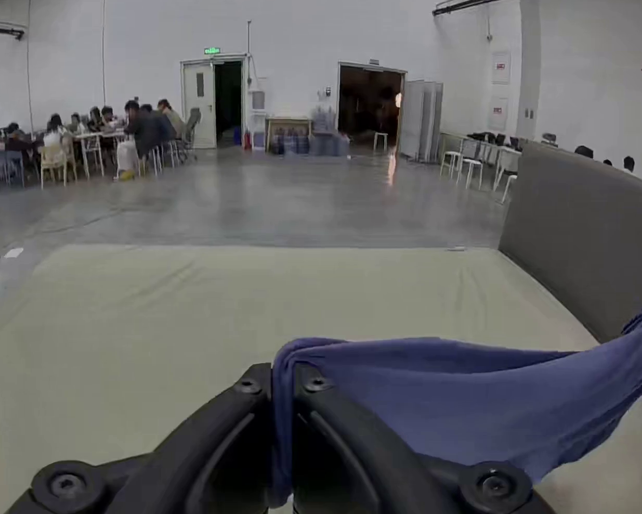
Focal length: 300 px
The distance from the camera to the spot at x=232, y=138 is 21.0 ft.
Comparing how far the bed seen at x=125, y=321 and the spot at x=290, y=233 are from the camera, the farther is the spot at x=290, y=233.
Of the spot at x=64, y=340 and the spot at x=59, y=21, the camera is farther from the spot at x=59, y=21.
The spot at x=375, y=291 appears at a camera distance of 3.0 ft.
When the spot at x=389, y=86 and the spot at x=115, y=418 are compared by distance to the camera, the closer is the spot at x=115, y=418.
